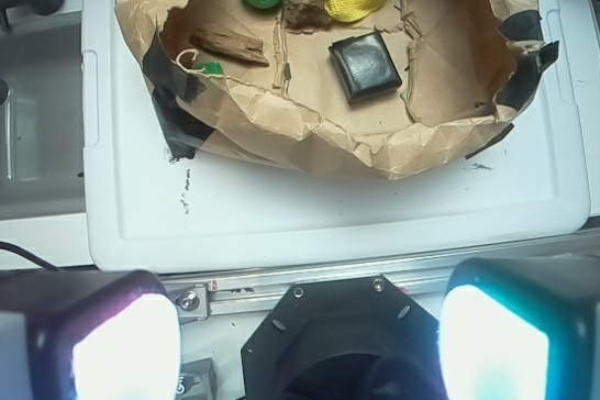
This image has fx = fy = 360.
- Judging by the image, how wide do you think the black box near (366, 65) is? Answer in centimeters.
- 4.1 cm.
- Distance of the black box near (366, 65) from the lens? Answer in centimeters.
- 26.6 cm.
